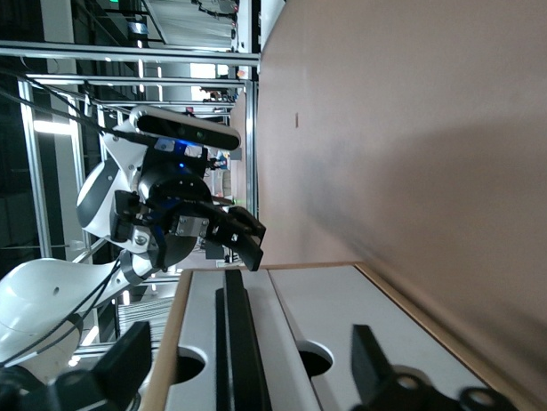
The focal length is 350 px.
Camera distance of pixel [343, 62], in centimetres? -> 44.7cm.
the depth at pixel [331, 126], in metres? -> 0.501m.
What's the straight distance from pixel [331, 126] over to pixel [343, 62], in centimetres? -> 9.0cm.
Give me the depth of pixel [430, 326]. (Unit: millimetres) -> 247mm.
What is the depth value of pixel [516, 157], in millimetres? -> 187mm.
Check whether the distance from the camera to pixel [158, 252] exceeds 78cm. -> No.
